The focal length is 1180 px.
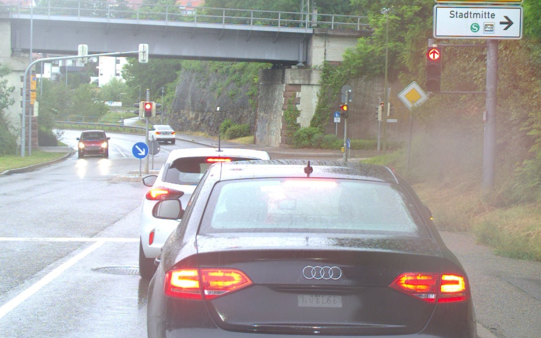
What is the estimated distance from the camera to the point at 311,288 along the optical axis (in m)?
5.70

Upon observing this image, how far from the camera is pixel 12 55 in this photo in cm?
7617

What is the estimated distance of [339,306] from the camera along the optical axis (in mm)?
5692

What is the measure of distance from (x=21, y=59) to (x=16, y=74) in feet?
3.32

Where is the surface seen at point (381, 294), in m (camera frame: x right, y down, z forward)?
(0.53, 0.60, 5.69)

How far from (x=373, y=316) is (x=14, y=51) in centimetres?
7297

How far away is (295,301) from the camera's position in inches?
225

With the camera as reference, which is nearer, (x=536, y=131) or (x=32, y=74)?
(x=536, y=131)

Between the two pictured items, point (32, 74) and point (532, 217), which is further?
point (32, 74)

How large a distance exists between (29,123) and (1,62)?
33.0 ft

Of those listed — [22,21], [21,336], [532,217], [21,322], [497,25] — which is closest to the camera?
[21,336]

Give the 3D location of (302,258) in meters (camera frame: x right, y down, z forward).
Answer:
(0.16, 0.43, 5.70)

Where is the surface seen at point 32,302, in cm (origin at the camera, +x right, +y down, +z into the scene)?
(-218, 122, 1080)

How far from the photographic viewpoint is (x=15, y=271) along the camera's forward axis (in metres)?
13.5

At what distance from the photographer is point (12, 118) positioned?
7140 centimetres

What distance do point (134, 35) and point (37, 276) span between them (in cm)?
6726

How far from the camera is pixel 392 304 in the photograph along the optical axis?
575 centimetres

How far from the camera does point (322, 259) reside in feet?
18.7

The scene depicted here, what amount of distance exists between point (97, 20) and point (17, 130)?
1300 centimetres

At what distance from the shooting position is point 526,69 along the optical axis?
79.1ft

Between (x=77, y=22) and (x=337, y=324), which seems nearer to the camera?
(x=337, y=324)

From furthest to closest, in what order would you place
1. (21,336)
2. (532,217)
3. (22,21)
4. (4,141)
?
(22,21) → (4,141) → (532,217) → (21,336)

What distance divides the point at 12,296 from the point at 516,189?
10.0 m
